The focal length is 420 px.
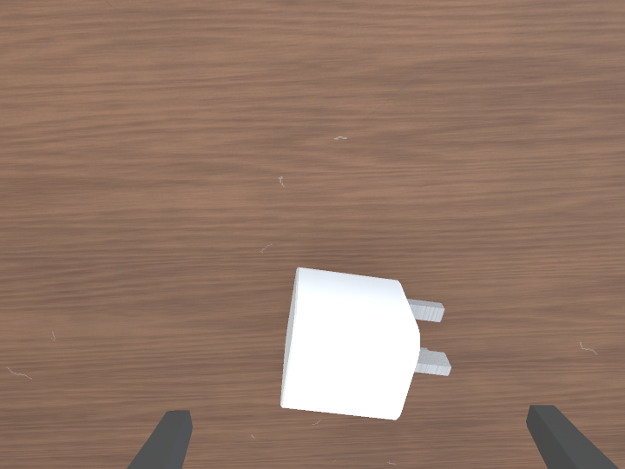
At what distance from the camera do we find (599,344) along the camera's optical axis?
186mm

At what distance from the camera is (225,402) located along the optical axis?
198 millimetres

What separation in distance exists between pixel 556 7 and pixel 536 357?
14.2 cm

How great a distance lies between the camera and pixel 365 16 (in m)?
0.135

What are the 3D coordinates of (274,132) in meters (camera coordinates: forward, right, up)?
(0.149, -0.013, 0.036)

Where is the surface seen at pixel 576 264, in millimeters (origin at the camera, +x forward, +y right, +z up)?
(171, 108, -12)

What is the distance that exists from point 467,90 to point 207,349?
5.83 inches

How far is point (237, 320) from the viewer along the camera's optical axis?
0.180m

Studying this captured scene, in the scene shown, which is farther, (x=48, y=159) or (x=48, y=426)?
(x=48, y=426)

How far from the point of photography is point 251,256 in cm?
16.8

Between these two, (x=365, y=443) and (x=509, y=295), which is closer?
(x=509, y=295)

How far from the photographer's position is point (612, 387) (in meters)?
0.196

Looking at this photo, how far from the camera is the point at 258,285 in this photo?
173 millimetres

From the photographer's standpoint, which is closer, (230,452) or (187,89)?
(187,89)

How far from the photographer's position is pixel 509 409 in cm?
20.1

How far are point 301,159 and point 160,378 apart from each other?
121 millimetres

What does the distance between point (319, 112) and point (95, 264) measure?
108 millimetres
